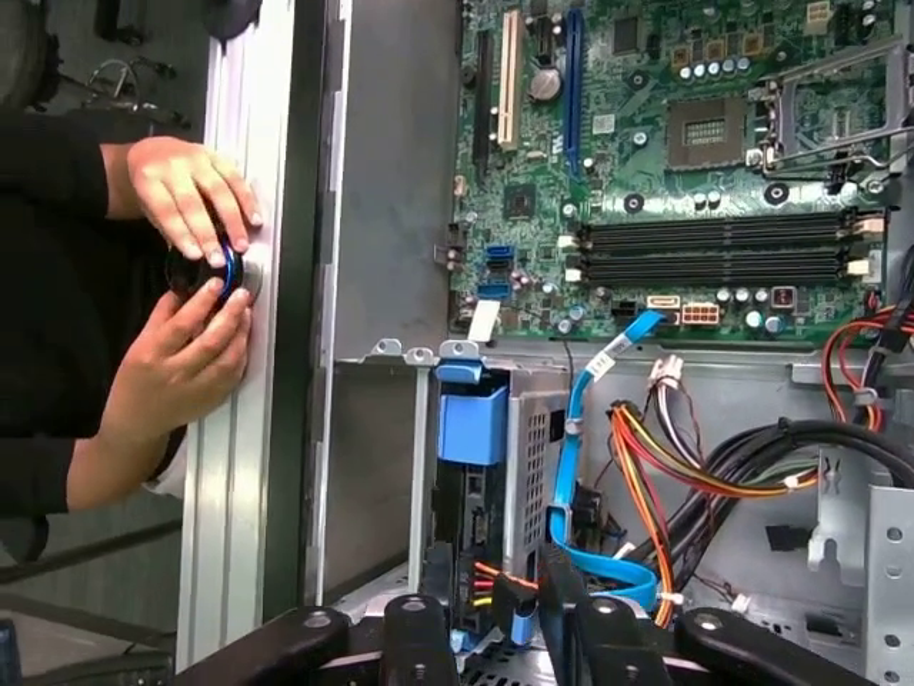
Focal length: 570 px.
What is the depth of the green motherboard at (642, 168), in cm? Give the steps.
Actual span ≈ 22.6 cm
Edge pixels: (458, 165), (853, 173)
Span in pixels = √((853 - 458)² + (173 - 165)²) = 395 px
Distance = focal length × actual span / span in pixels = 570 × 22.6 / 395 = 32.6 cm
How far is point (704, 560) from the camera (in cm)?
32.2
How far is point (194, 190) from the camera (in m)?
0.435
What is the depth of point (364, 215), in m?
0.303
